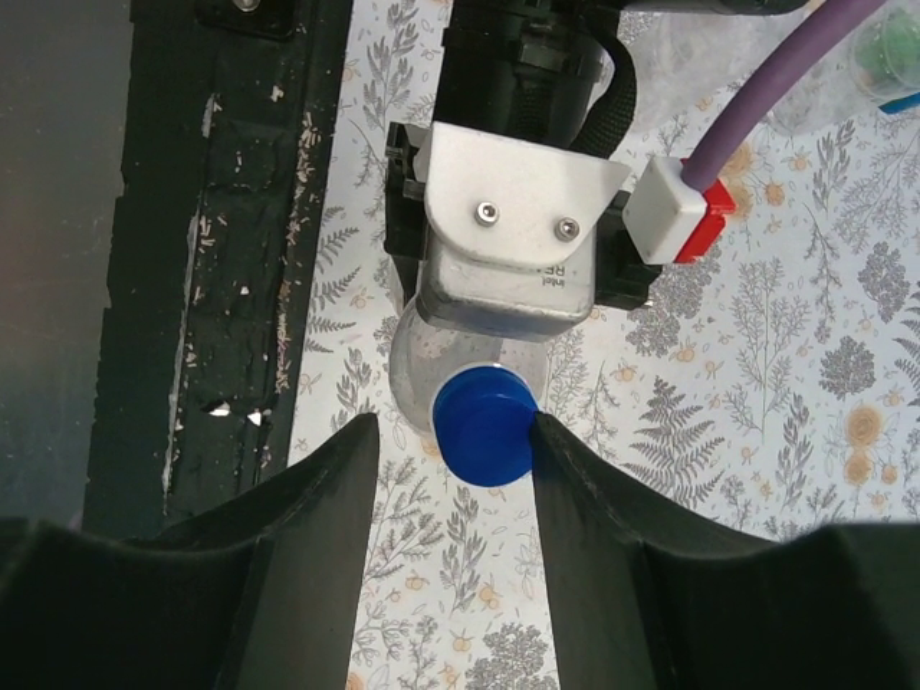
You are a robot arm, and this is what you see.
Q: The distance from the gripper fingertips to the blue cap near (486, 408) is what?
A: 9 millimeters
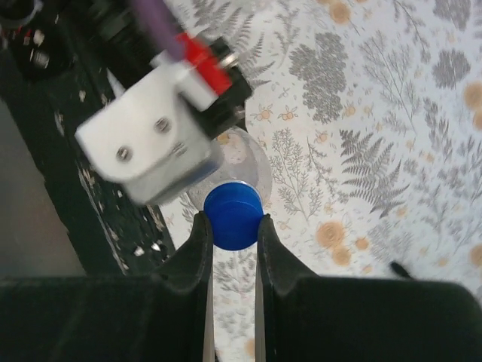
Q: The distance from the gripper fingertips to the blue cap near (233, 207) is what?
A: 13 millimeters
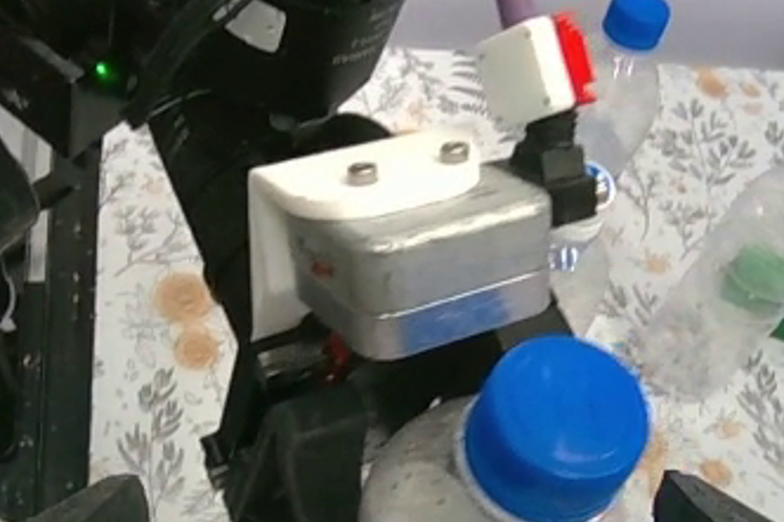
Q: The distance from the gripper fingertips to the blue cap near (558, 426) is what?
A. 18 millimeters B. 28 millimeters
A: B
